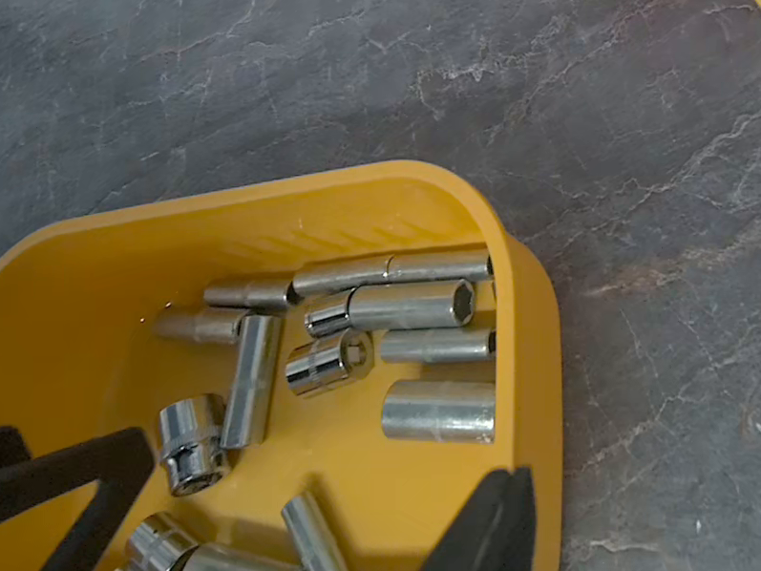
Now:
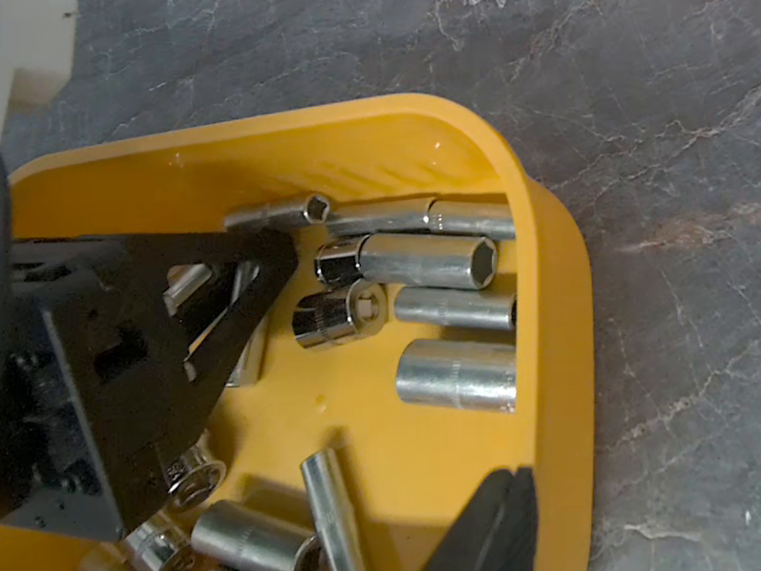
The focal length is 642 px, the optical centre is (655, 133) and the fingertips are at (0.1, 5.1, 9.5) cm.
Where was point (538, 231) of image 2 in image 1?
[514, 277]
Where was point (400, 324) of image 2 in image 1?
[385, 366]
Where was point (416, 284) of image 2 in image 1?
[401, 327]
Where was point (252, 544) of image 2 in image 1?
out of view
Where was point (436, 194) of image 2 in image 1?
[421, 248]
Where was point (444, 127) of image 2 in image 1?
[430, 188]
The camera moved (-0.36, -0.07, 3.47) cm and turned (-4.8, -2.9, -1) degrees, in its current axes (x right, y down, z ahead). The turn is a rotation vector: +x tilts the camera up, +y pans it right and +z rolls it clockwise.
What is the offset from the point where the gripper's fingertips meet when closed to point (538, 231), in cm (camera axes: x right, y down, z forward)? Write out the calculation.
In image 1: (514, 277)
Lens distortion: small, but non-square pixels can throw off triangulation
Estimated depth ≈ 15.9 cm
Right of the camera = (x - centre x) × depth / focal length = (538 - 655) × 15.9 / 642 = -2.9 cm
Down from the camera = (y - centre y) × depth / focal length = (231 - 133) × 15.9 / 642 = 2.4 cm
From the fingertips = (right, down, depth) - fingertips = (-2.9, 2.4, 15.9) - (0.1, 5.1, 9.5) = (-3.0, -2.7, 6.4) cm
Is that point where the fingertips would close? no
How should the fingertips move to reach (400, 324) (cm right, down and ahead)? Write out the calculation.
In image 1: (385, 366)
Lens distortion: small
Without the rotation = (385, 366) rotated by (4.8, 2.9, 1) degrees = (425, 299)
Parallax in x = 425 - 400 = 25 px
Pixels from centre = 425 - 655 = -230 px
Depth = (focal length × move right - pixels from centre × move ahead) / parallax = (642 × (-0.36) - (-230) × 3.47) / 25 = (-231.12 - (-798.1)) / 25 = 566.98 / 25 = 22.7 cm
Right of the camera ≈ -9.0 cm
Down from the camera ≈ 6.3 cm
From the fingertips = (right, down, depth) - fingertips = (-9.0, 6.3, 22.7) - (0.1, 5.1, 9.5) = (-9.1, 1.2, 13.2) cm
Is that point where the fingertips would close? no
